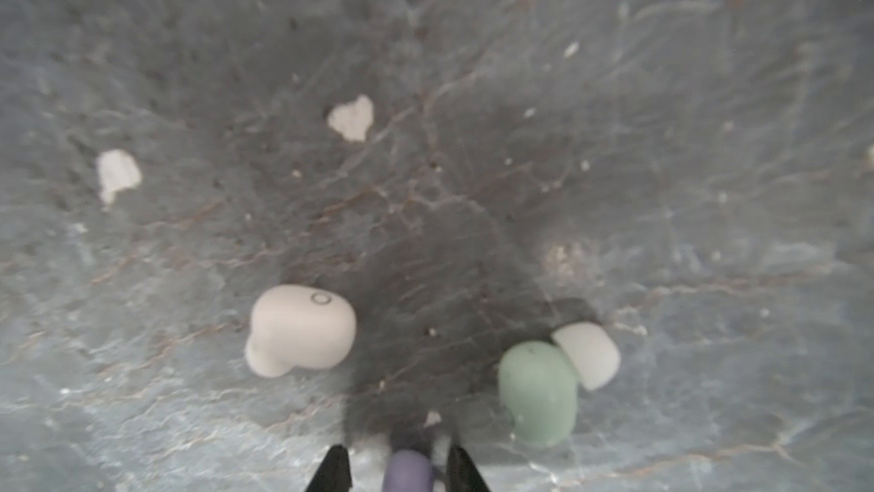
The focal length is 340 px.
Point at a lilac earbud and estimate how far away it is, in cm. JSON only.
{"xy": [407, 481], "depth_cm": 8.9}
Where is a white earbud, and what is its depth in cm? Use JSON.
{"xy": [303, 320], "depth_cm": 6.7}
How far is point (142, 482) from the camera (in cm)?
12.5
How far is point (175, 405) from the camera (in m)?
0.102
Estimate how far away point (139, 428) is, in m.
0.109
